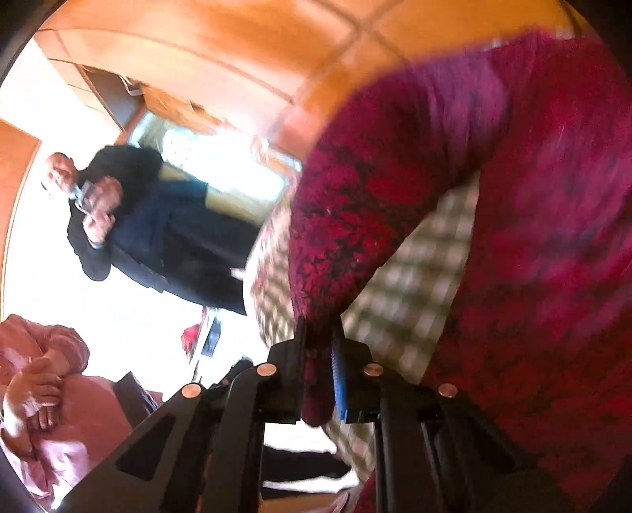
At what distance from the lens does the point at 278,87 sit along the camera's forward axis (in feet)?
1.821

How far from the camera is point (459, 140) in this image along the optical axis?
139 millimetres

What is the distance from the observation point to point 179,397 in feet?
0.209

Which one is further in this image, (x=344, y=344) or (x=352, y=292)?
(x=352, y=292)

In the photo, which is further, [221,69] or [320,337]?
[221,69]

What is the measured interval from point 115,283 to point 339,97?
2410mm

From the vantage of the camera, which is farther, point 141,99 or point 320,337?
point 141,99

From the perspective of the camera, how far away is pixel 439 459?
0.048 metres

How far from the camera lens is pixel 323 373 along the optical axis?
12.1cm

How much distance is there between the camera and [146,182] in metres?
0.724

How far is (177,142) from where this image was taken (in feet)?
7.371

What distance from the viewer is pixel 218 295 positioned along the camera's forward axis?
0.936m

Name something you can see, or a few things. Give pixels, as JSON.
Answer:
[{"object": "dark red knitted sweater", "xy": [533, 197]}]

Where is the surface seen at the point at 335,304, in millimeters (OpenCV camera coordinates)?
(11, 19, 125)

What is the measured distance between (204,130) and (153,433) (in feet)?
9.010

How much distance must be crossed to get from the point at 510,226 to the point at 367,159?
0.336ft

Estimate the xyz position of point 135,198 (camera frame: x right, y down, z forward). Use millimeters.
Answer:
(-650, -250, 694)

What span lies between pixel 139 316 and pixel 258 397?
2507 mm
